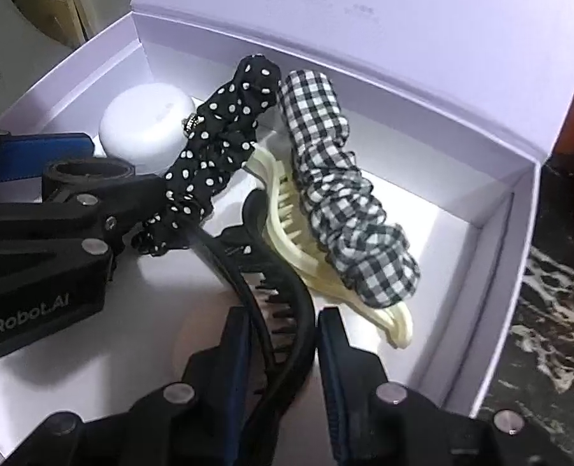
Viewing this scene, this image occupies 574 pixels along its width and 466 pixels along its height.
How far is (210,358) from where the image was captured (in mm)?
95

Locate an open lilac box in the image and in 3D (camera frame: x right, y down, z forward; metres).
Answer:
(496,260), at (0.079, 0.011, 0.132)

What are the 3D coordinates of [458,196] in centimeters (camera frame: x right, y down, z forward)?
(7.8, -1.6, 16.7)

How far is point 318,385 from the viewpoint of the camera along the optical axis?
14.3 centimetres

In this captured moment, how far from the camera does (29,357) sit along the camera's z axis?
0.15m

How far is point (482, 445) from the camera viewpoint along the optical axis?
0.07 metres

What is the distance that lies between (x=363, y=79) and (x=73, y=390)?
0.18 metres

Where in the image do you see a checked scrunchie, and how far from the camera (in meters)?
(343,209), 0.121 meters

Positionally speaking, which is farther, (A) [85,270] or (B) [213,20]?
(B) [213,20]

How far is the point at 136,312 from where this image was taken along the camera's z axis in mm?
158

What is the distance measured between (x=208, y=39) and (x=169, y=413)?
0.17 m

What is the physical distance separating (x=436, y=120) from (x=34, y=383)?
206 millimetres

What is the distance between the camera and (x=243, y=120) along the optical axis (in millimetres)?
161

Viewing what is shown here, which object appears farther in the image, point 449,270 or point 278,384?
point 449,270

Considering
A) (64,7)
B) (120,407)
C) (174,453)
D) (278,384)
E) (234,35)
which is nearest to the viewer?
(174,453)

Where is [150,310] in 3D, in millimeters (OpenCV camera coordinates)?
(-58, 34, 159)

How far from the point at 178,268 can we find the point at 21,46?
789mm

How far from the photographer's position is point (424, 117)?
5.69 inches

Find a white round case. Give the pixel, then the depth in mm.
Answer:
(146, 123), 163 mm

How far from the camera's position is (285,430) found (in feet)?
0.45

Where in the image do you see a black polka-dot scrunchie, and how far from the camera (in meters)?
(216, 152), 0.161 meters
